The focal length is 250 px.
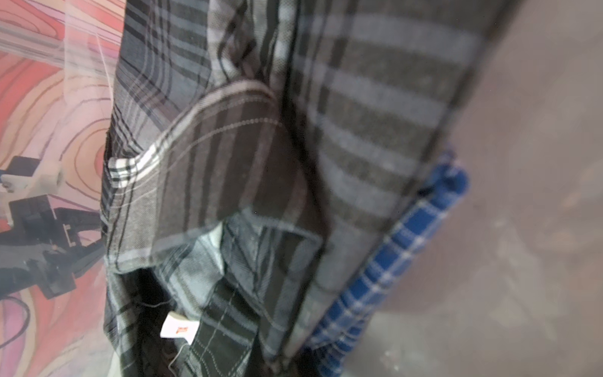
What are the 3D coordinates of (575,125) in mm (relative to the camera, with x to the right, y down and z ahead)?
(56, -12, 57)

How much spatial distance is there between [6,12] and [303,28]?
63.2cm

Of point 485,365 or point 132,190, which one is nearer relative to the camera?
point 485,365

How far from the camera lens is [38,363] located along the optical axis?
1.337 ft

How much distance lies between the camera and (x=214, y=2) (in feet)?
0.263

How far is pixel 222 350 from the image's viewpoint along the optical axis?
0.119 meters

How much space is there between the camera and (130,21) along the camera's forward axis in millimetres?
152

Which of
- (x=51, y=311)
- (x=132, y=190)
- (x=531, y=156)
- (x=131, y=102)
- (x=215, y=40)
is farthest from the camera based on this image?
(x=51, y=311)

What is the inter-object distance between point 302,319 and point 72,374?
632mm

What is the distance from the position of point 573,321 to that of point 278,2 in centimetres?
9.8

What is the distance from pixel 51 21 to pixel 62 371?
0.583 m

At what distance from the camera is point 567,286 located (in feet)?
0.189

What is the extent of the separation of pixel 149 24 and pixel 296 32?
0.116 meters

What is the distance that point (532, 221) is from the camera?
0.202 ft

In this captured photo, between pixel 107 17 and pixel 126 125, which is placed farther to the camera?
pixel 107 17

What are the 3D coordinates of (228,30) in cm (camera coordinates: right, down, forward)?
(-2.4, -4.8, 8.2)

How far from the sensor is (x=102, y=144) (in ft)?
1.669

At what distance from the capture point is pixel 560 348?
0.190ft

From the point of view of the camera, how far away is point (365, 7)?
0.050 meters

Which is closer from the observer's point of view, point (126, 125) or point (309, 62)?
point (309, 62)

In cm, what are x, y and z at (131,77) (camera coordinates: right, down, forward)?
(-10.9, -6.6, 15.5)

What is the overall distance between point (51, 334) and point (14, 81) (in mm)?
432

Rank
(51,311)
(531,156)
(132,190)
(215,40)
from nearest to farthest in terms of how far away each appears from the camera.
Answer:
(531,156), (215,40), (132,190), (51,311)
